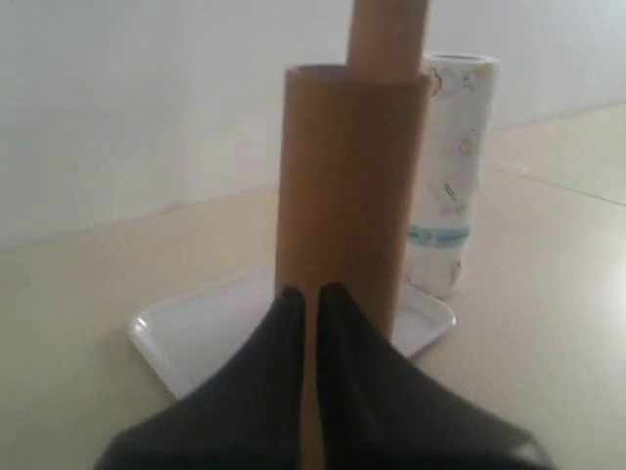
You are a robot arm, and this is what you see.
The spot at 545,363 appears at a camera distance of 423 millimeters.
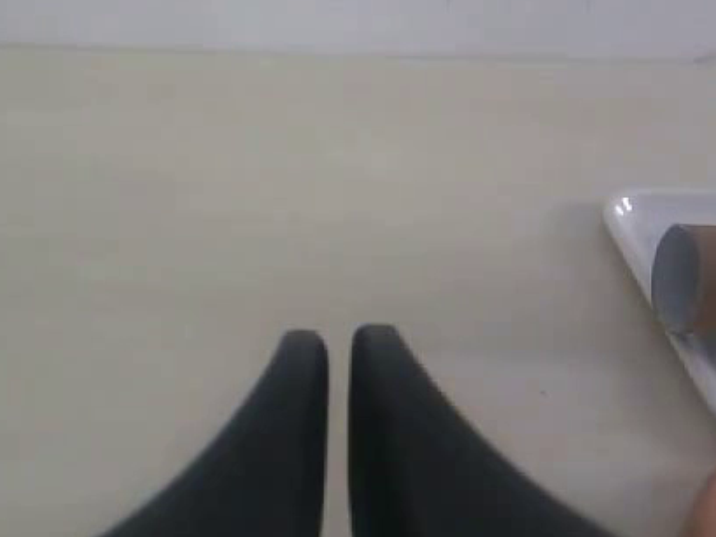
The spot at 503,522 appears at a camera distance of 71 millimeters.
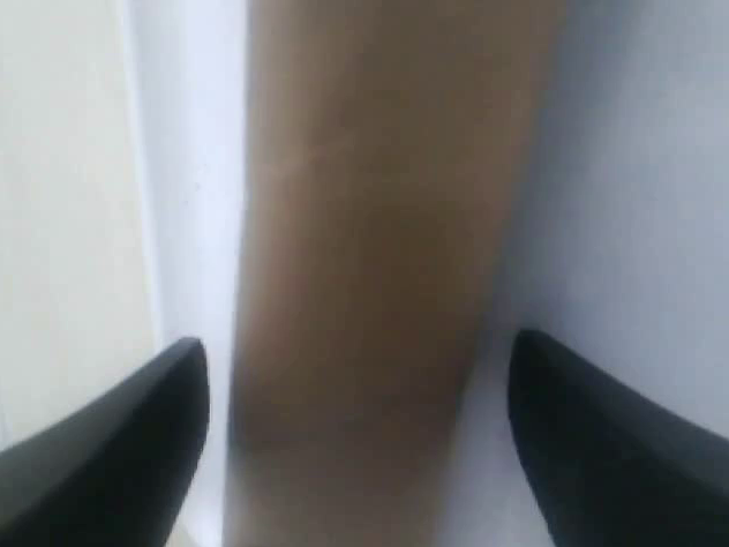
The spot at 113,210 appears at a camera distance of 218 millimeters.
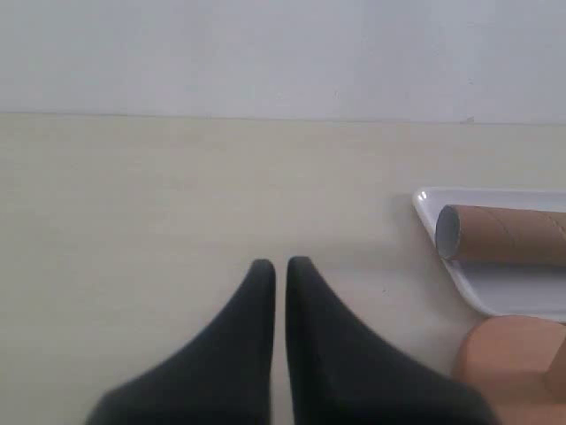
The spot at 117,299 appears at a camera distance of 359 millimeters.
